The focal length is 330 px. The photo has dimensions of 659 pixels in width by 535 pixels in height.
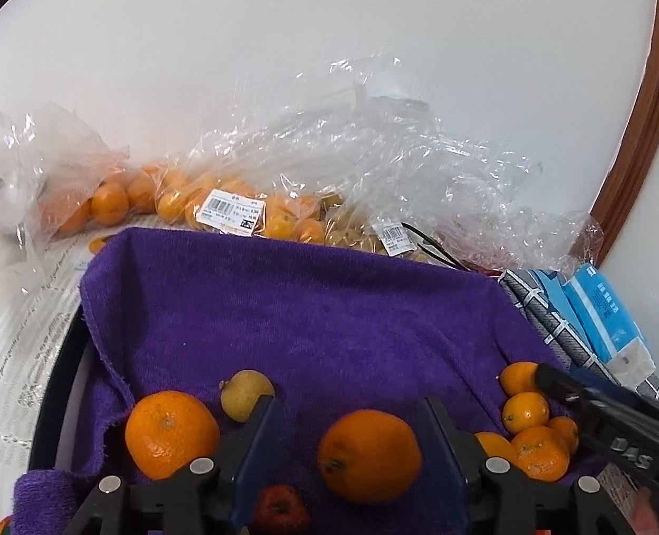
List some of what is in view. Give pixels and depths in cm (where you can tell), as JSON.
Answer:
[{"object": "black tray", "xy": [56, 376]}, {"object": "purple towel", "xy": [302, 323], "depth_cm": 21.5}, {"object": "large orange", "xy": [369, 456], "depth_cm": 10.3}, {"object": "small red fruit", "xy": [281, 509], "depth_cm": 9.4}, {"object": "small yellowish fruit", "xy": [246, 402]}]

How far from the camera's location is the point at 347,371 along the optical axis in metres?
0.190

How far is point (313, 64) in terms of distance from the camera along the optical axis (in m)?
0.323

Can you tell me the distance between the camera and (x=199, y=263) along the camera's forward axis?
211mm

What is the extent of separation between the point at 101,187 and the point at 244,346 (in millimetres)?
221

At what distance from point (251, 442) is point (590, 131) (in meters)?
0.671

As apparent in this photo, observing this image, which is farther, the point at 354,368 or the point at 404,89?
the point at 404,89

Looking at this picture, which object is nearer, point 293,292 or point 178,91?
point 293,292

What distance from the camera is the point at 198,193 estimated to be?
29.0 cm

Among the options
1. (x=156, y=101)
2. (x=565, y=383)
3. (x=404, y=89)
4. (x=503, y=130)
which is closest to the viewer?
(x=565, y=383)

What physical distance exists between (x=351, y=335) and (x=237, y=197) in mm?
168

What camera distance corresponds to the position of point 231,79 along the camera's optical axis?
313 mm

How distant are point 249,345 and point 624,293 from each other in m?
0.682

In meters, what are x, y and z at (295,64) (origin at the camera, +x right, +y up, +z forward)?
(-0.041, 0.235, 0.319)

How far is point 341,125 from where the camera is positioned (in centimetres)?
35.0

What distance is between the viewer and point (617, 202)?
453 mm

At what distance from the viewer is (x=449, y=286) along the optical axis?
11.03 inches

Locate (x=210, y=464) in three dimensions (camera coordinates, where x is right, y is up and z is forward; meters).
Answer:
(-0.032, -0.050, 0.070)
